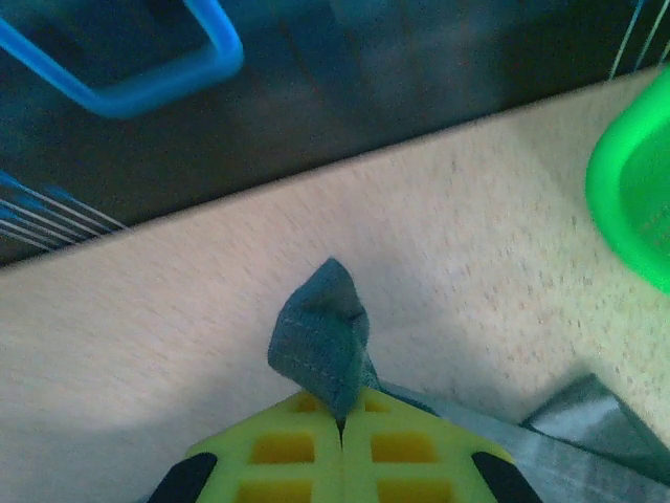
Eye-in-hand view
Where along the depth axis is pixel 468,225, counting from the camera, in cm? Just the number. 34.1
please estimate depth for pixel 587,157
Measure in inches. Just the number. 12.9
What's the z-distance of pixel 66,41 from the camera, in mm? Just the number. 250
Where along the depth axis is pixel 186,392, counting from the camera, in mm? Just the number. 375
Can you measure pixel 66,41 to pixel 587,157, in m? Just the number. 0.381
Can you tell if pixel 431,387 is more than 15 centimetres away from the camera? yes
